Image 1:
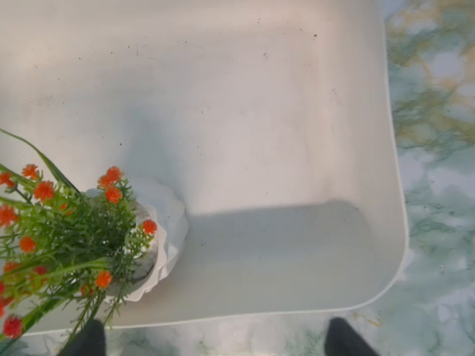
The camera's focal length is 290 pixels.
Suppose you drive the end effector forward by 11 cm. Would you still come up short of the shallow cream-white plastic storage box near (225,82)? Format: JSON {"answer": true}
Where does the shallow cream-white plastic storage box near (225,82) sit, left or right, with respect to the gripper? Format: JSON {"answer": "right"}
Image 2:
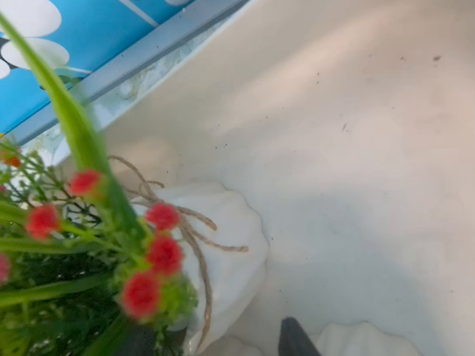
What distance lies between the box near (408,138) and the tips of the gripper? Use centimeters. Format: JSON {"answer_cm": 13.4}
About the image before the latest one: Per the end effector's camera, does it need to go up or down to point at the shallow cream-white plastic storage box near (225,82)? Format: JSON {"answer": "up"}
